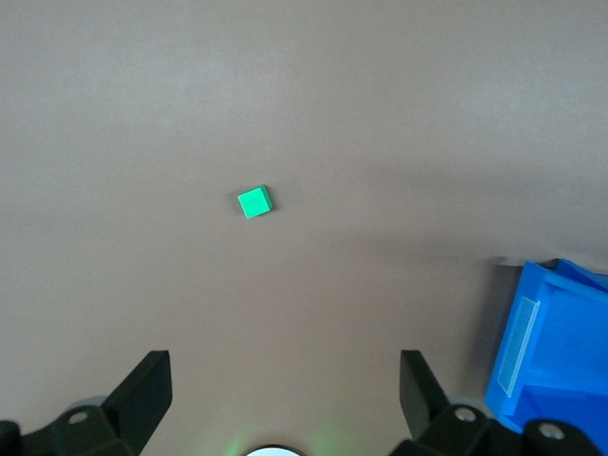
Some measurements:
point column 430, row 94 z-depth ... 52.1 centimetres.
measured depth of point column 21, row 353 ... 65.3 centimetres.
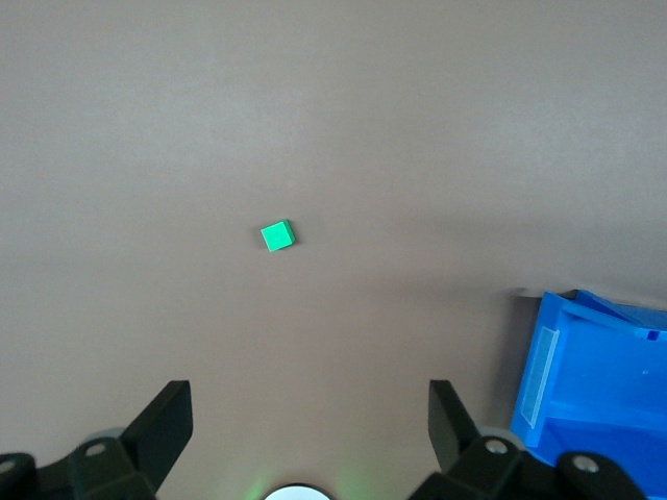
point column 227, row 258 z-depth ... 61.2 centimetres.
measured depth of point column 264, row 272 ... 61.4 centimetres.
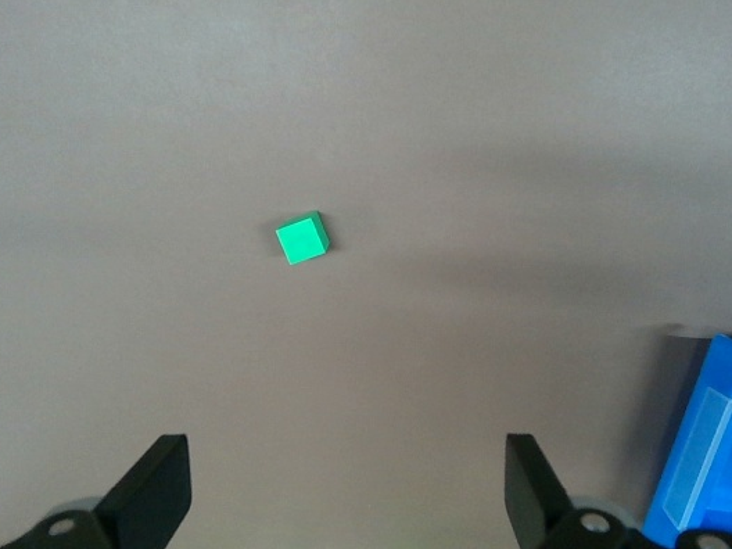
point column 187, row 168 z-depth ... 49.3 centimetres.
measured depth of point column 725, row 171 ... 46.4 centimetres.
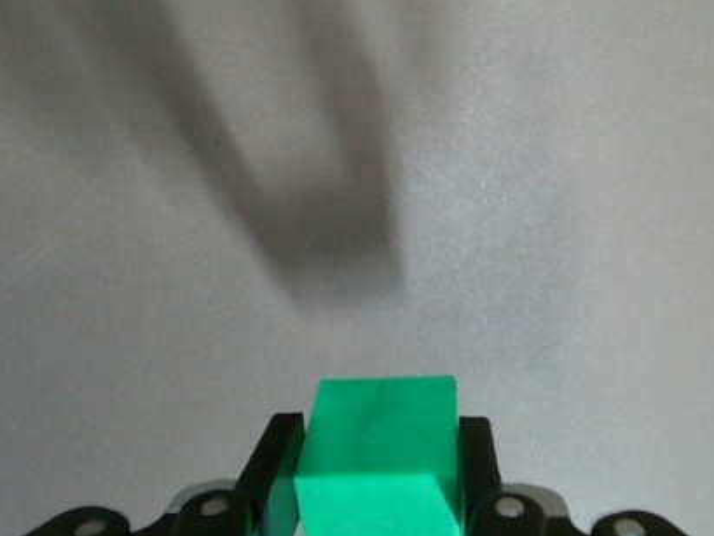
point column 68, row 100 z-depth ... 18.2 centimetres.
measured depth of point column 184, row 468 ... 26.8 centimetres.
